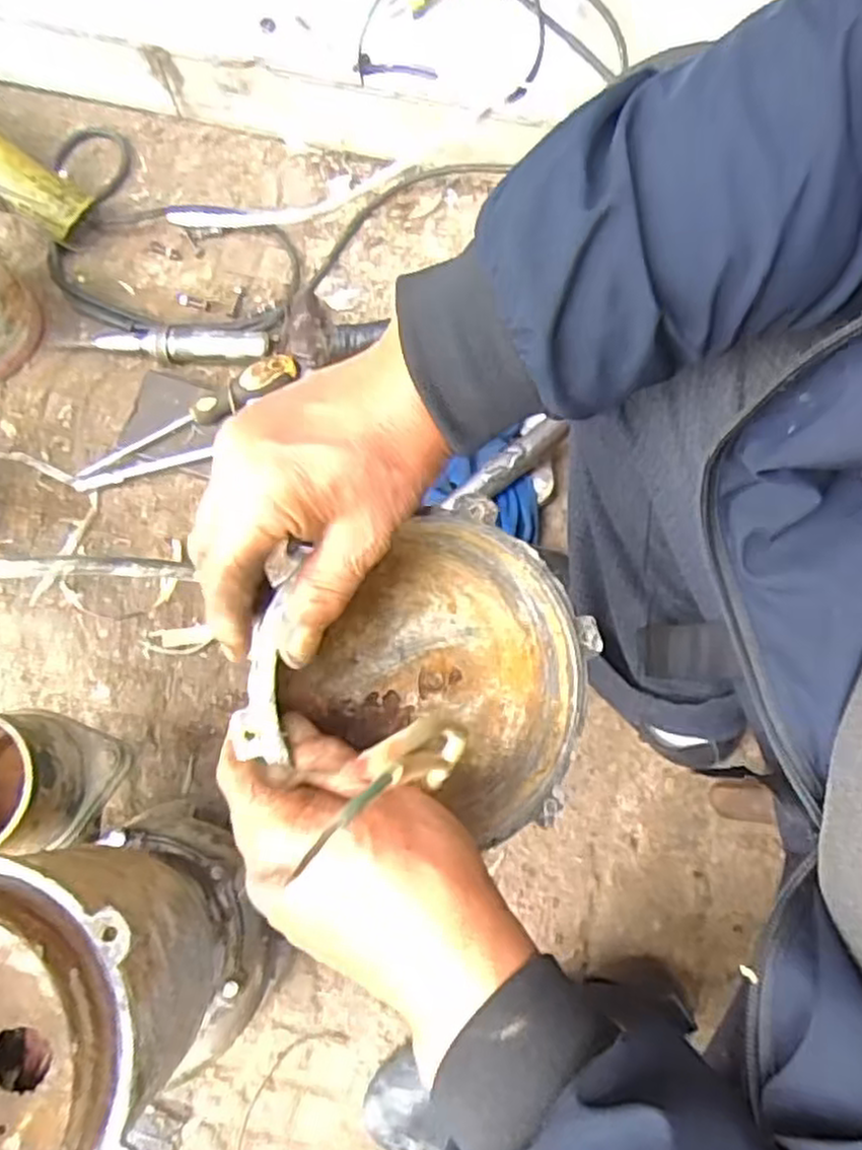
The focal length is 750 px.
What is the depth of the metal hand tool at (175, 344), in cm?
76.2
